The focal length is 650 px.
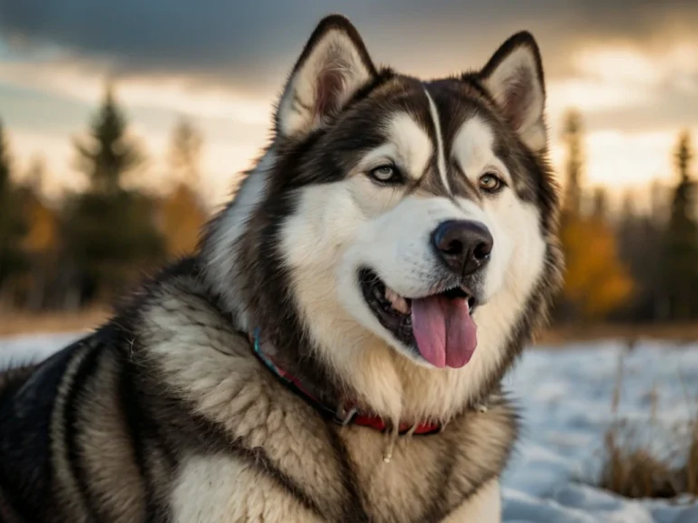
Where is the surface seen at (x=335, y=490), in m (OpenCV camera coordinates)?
(-0.05, 0.79, 2.24)

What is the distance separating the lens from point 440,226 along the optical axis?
2.23 metres

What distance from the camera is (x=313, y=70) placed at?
2596mm

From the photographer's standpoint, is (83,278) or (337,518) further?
(83,278)

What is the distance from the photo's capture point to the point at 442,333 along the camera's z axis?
2.35 metres

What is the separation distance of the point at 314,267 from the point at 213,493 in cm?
84

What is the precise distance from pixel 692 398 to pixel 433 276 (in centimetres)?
520

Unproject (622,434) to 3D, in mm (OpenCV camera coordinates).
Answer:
(2093, 1328, 5101)

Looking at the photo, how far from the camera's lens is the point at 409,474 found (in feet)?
7.98

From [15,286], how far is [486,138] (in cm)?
2934

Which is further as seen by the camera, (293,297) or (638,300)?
(638,300)

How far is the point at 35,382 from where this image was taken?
2702 millimetres

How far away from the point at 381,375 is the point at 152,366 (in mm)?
864

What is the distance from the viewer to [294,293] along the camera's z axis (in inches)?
94.2

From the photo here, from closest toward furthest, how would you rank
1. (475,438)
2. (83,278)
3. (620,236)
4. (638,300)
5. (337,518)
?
(337,518) → (475,438) → (83,278) → (638,300) → (620,236)

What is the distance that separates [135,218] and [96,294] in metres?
3.68

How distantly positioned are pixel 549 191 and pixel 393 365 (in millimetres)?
1095

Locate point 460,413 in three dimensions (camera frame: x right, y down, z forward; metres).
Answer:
(0.45, 0.62, 2.67)

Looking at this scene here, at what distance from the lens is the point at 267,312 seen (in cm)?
240

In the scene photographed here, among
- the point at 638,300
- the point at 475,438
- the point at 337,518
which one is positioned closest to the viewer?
the point at 337,518

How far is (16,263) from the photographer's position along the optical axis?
30768mm

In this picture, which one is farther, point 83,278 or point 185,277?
point 83,278

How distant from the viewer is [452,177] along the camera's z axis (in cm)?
256
